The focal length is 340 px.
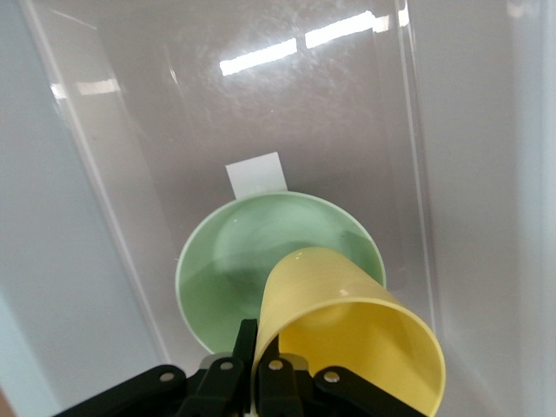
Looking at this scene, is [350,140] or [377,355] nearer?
[377,355]

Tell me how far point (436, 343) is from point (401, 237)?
4.57 inches

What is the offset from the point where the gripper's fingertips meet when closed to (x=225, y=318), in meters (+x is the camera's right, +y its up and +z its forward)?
(-0.026, -0.007, 0.056)

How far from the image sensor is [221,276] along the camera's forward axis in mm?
228

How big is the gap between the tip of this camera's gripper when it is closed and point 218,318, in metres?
0.060

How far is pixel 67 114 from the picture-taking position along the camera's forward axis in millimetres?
210

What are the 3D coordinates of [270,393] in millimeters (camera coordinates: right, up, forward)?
(-3, -52, 96)

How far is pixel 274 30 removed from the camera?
19.6 centimetres

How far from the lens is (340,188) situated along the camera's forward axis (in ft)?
0.730

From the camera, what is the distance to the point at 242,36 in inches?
7.75

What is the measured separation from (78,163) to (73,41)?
73 mm

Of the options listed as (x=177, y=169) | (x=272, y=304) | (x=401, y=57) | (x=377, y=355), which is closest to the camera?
(x=272, y=304)

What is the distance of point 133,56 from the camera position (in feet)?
0.659

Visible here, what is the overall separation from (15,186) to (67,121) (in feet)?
0.195

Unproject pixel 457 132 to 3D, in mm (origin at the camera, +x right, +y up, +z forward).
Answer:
(99, 45, 188)

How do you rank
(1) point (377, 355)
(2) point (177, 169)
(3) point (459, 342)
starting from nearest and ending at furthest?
1. (1) point (377, 355)
2. (2) point (177, 169)
3. (3) point (459, 342)

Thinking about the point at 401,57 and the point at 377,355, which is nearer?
the point at 377,355

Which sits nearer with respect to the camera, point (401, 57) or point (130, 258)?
point (401, 57)

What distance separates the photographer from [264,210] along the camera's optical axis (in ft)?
0.732

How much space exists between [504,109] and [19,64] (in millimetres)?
251

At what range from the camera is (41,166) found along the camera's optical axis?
18.9cm

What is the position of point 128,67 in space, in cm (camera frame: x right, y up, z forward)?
(-9.3, 8.8, 20.3)

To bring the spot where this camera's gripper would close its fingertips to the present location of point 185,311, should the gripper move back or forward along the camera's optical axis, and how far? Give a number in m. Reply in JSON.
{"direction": "forward", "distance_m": 0.032}

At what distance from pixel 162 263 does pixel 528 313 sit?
0.218m

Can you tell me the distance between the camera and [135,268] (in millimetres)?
241

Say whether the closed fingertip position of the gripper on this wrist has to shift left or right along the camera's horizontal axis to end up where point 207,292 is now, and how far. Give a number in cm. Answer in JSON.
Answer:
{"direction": "left", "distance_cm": 3.7}

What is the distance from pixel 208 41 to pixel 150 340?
214 mm
